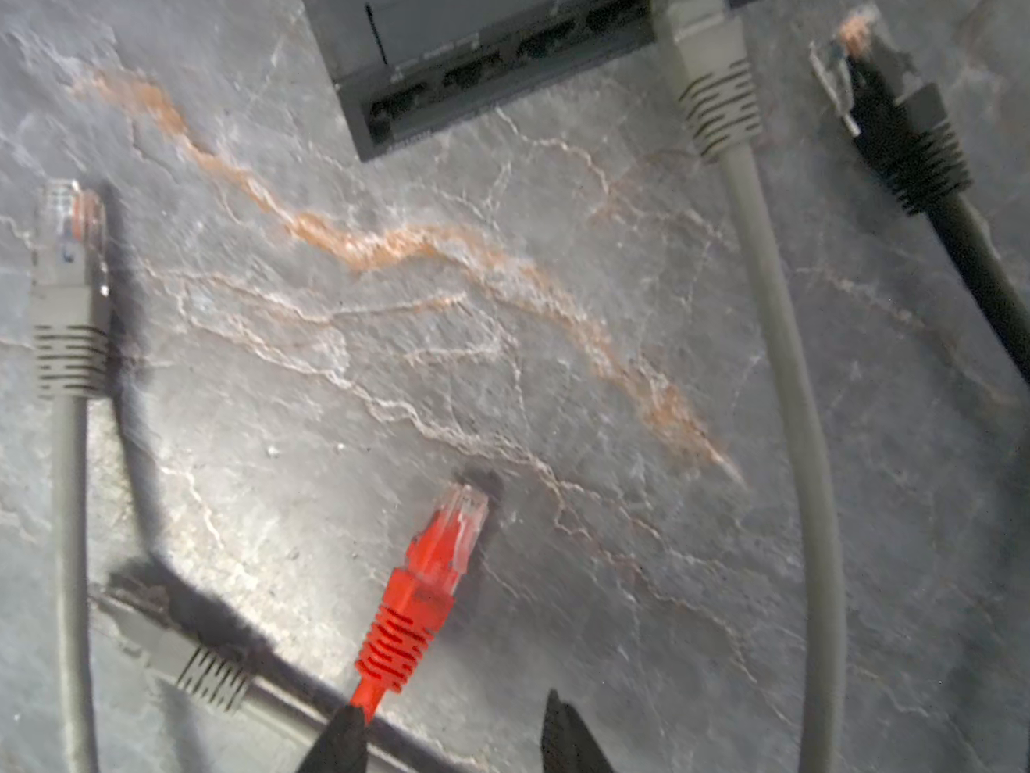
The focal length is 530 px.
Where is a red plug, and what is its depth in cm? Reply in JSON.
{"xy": [422, 586], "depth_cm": 11.5}
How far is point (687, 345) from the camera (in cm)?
12.6
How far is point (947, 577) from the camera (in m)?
0.132
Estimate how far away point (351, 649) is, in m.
0.130
